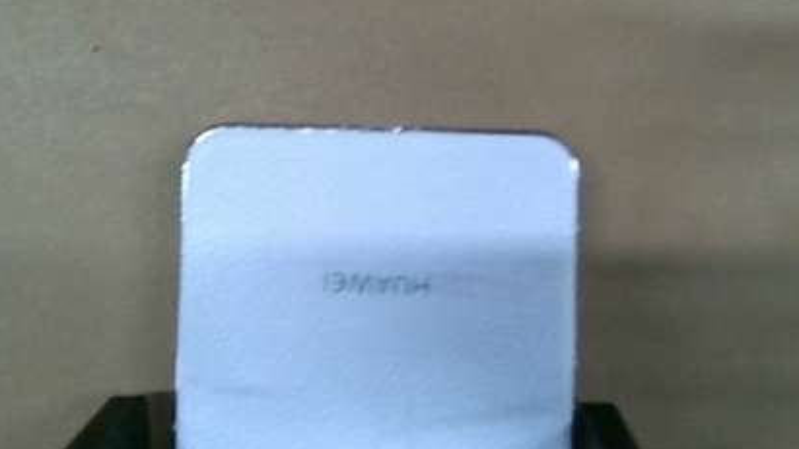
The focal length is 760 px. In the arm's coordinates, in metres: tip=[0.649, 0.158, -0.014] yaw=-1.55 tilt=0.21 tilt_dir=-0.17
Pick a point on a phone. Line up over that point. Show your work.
Phone: at (374, 360)
Spot straight below the gripper: (371, 422)
Gap right in the image ~ 0.001 m
Gap up in the image ~ 0.018 m
Image right, in the arm's axes = (cos(yaw), sin(yaw)) = (cos(-1.55), sin(-1.55)) = (0.021, -1.000)
Image up, in the arm's axes = (-sin(yaw), cos(yaw)) = (1.000, 0.021)
Move = gap right * image right + gap up * image up = 0.001 * (0.021, -1.000) + 0.018 * (1.000, 0.021) = (0.018, -0.001) m
Goal = tip + move = (0.649, 0.158) + (0.018, -0.001) = (0.667, 0.157) m
Distance to move = sqrt(0.018**2 + (-0.001)**2) = 0.018 m
Lined up to begin with (within 0.02 m)? 0.018 < 0.02, so yes
